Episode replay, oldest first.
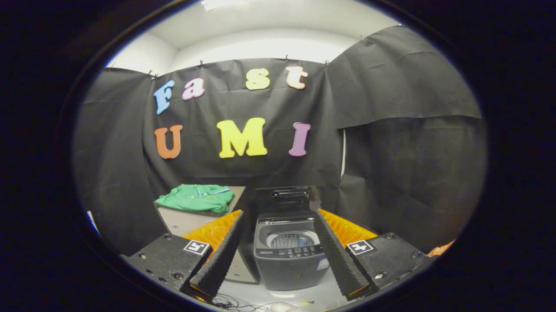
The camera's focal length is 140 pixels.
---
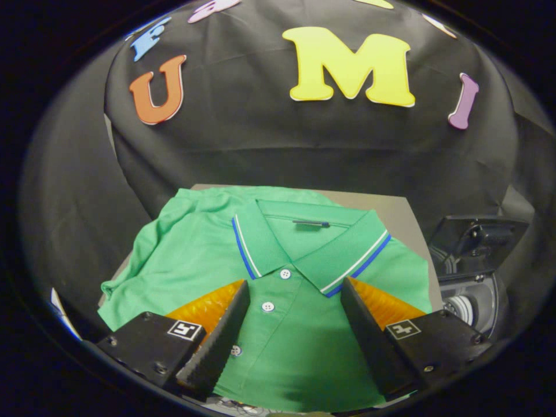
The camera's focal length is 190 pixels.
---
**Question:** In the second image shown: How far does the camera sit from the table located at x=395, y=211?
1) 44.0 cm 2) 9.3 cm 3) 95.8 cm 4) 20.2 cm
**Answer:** 4

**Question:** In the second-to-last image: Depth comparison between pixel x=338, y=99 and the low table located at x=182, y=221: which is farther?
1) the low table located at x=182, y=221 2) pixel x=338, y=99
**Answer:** 2

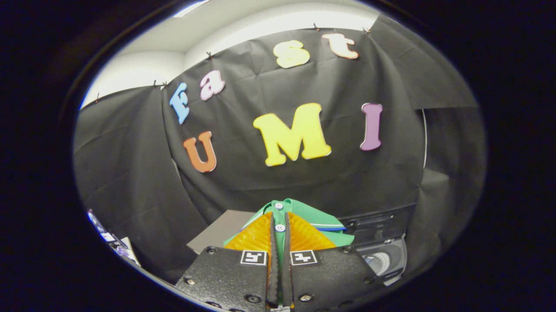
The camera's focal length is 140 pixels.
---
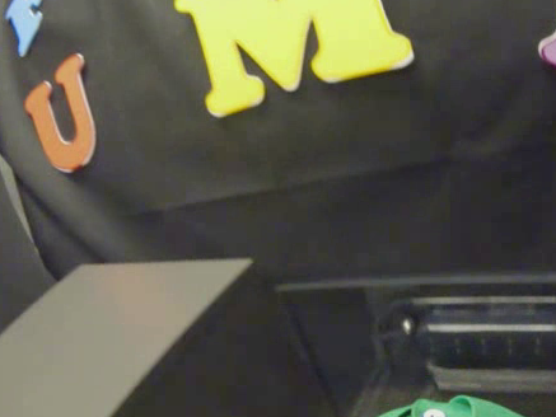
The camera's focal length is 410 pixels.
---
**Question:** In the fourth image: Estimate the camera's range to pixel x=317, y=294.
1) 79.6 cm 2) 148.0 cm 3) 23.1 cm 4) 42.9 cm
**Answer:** 1

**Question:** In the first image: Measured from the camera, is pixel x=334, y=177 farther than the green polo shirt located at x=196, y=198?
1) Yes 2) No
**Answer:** 1

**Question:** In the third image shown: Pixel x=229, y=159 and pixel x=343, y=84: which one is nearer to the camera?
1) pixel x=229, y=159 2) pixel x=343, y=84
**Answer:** 2

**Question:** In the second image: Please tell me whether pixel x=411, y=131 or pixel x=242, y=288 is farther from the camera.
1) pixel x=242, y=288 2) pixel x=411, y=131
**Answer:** 2

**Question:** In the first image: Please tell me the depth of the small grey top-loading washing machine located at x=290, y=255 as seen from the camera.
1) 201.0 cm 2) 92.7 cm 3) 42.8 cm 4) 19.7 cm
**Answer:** 3

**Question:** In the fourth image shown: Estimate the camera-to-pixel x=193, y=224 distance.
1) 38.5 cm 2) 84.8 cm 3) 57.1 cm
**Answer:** 2

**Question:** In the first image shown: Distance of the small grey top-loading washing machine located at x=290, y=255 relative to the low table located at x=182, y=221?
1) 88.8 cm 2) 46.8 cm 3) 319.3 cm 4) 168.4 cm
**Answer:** 2

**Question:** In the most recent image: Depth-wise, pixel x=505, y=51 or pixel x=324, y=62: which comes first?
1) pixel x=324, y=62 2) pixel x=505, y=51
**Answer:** 2

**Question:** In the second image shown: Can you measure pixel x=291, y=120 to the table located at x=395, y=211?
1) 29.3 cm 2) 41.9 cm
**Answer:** 2

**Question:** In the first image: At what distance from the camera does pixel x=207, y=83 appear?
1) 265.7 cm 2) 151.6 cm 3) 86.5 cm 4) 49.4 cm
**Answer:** 3

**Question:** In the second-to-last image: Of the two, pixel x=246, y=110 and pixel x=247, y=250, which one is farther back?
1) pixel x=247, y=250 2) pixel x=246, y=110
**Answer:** 2

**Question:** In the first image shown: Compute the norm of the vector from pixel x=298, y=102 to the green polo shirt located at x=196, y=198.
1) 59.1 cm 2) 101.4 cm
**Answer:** 2

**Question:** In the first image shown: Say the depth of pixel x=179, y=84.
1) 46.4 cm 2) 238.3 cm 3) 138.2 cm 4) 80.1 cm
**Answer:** 4

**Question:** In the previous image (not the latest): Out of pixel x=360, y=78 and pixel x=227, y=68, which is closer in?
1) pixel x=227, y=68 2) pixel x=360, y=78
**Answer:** 2

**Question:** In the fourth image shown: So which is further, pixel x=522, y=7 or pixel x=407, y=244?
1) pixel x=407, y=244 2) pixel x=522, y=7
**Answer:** 1

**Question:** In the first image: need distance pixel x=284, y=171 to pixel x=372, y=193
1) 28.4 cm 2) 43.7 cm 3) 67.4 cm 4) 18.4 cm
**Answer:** 3

